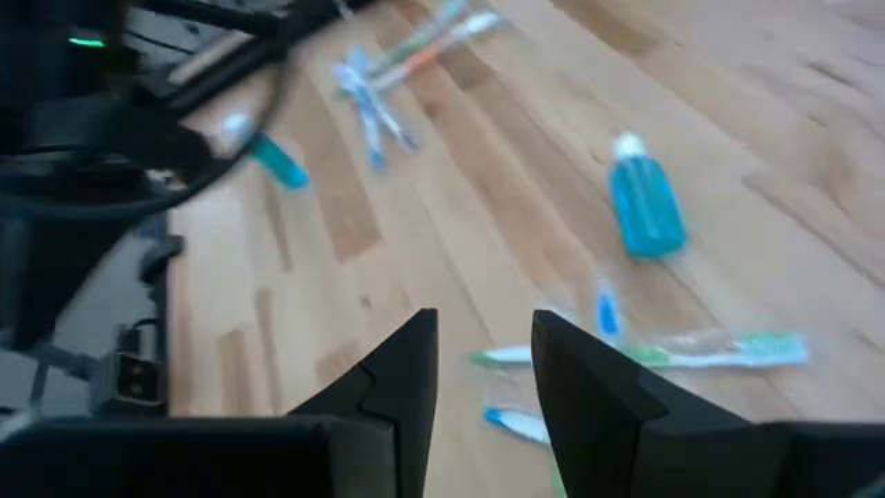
Which side of centre would the mouthwash bottle located at column 650, row 219 appear on in a copy of this photo wrongly mirrored left-to-right once, left or right? Answer in JSON. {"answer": "left"}
If the mouthwash bottle located at column 650, row 219 is the target, is a rightward correction in the camera view the wrong move? Answer in JSON. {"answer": "no"}
